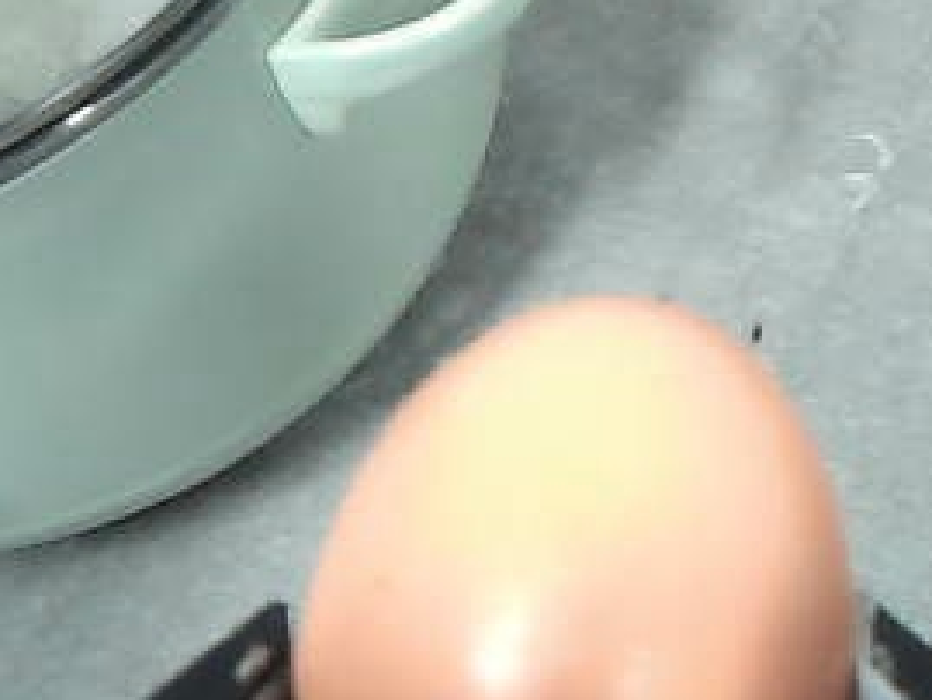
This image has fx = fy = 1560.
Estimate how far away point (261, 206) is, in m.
0.288
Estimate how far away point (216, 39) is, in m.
0.258
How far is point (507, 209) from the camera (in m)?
0.392
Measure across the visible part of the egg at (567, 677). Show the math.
True span ~ 4.0 cm
Endpoints: (292, 677), (850, 677)
Span in pixels = 850 - 292 = 558 px
